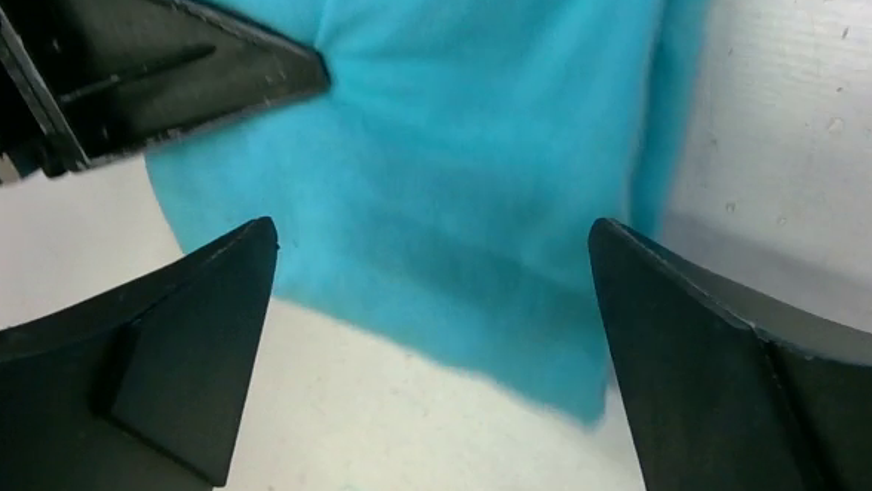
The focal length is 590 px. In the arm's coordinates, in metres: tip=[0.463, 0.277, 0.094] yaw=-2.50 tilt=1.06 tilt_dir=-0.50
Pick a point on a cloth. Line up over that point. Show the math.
Cloth: pixel (456, 49)
Spot straight below the gripper: (517, 223)
Gap right in the picture ≈ -0.009 m
Gap up in the picture ≈ 0.053 m
Picture right, in the arm's axes = (cos(yaw), sin(yaw)) = (cos(-2.50), sin(-2.50)) = (-0.801, -0.598)
Picture up, in the arm's axes = (-sin(yaw), cos(yaw)) = (0.598, -0.801)
Move = gap right · picture right + gap up · picture up = -0.009 · (-0.801, -0.598) + 0.053 · (0.598, -0.801) = (0.039, -0.037) m
New position = tip + move = (0.463, 0.277) + (0.039, -0.037) = (0.502, 0.240) m
Distance to move = √(0.039² + (-0.037)²) = 0.054 m
Lined up to begin with (within 0.02 m)? 0.054 ≥ 0.02, so no
